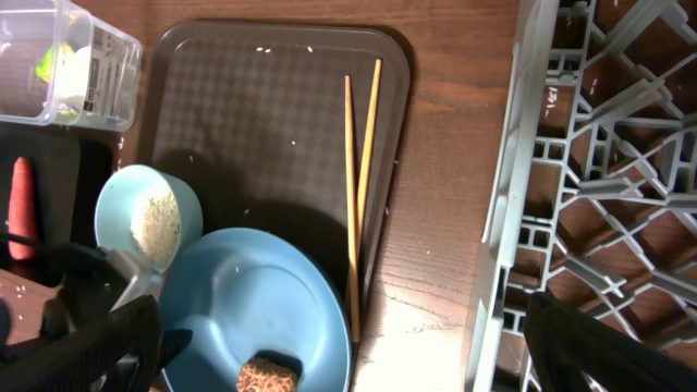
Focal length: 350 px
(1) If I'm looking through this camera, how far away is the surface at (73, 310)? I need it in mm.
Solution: I'd estimate 274 mm.
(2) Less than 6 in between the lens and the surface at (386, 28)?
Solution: No
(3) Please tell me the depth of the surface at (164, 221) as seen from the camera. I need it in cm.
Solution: That's 39.5 cm.
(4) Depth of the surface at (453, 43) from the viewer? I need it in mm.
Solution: It's roughly 304 mm from the lens.
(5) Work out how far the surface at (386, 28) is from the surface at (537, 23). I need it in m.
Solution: ~0.158 m
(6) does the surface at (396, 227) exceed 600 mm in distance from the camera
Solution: No
